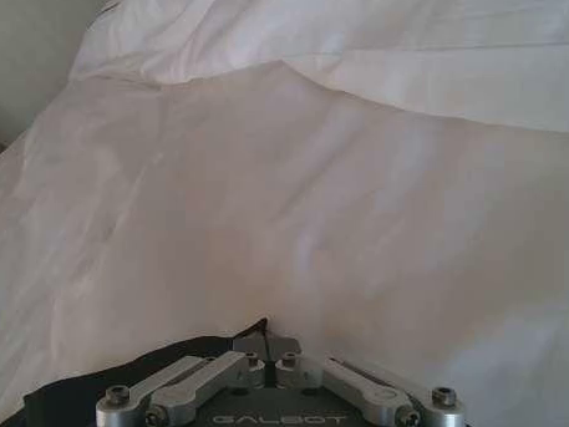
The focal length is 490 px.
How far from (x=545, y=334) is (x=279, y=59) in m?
0.277

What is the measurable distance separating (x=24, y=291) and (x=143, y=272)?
23.4 centimetres

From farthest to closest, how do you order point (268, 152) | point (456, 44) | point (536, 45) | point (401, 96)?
1. point (268, 152)
2. point (401, 96)
3. point (456, 44)
4. point (536, 45)

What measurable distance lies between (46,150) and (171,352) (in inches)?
24.77

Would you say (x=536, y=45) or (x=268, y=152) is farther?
(x=268, y=152)

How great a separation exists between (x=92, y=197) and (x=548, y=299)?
42.5cm

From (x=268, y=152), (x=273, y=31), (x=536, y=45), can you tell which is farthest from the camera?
(x=273, y=31)

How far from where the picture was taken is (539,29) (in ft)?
0.555

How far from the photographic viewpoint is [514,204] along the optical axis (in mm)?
178

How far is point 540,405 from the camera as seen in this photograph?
0.436 ft

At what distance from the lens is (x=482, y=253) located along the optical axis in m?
0.174

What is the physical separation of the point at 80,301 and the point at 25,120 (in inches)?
122.45

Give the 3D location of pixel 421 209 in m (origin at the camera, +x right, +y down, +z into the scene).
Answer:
(0.055, -0.001, 0.205)

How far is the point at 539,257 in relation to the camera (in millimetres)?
160

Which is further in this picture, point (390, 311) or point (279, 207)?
point (279, 207)

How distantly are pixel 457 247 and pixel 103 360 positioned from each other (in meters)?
0.189

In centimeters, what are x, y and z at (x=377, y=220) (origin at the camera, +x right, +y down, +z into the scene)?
(4.0, 0.3, 21.5)

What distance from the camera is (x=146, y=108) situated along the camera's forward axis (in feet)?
2.079

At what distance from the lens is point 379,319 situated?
182 millimetres

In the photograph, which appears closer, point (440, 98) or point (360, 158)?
point (440, 98)

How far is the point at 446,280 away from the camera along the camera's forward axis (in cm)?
17.6

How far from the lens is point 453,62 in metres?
0.203

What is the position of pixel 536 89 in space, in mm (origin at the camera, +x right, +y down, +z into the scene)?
(84, -42, 173)
